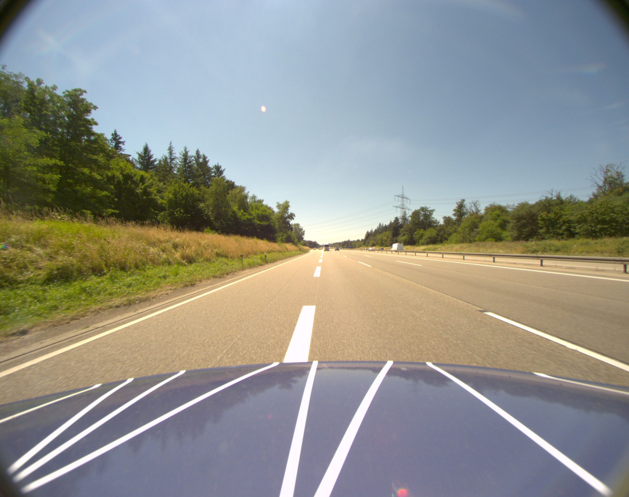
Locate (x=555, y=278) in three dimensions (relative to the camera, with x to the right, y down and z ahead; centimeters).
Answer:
(1039, 118, 956)

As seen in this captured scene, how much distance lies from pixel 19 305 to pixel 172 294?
132 inches

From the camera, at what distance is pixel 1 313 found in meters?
4.50

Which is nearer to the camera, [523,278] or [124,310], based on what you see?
[124,310]

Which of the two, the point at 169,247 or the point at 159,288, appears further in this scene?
the point at 169,247

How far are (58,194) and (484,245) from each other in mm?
67615

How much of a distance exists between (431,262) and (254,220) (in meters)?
37.6

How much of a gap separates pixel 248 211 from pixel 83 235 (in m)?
39.2

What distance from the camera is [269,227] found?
4952cm

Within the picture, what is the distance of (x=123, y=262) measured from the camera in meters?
8.43

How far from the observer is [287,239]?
237ft

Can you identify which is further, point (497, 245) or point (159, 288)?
point (497, 245)

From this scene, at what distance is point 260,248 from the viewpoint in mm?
27888

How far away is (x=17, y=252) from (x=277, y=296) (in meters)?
7.34

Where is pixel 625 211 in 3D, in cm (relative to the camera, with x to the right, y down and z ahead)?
(5576, -700, 3971)

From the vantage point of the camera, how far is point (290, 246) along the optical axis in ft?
176

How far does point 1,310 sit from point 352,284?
9424 millimetres

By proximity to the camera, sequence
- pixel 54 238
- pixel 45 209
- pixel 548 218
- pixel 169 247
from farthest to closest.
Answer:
1. pixel 548 218
2. pixel 45 209
3. pixel 169 247
4. pixel 54 238

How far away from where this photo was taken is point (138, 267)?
9.00 m

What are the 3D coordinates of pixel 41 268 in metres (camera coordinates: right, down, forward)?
(-7.89, 0.50, 6.36)

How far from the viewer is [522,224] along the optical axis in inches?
2242

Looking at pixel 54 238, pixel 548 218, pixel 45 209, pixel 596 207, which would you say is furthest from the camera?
pixel 548 218

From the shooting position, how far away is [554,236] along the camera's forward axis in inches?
1833
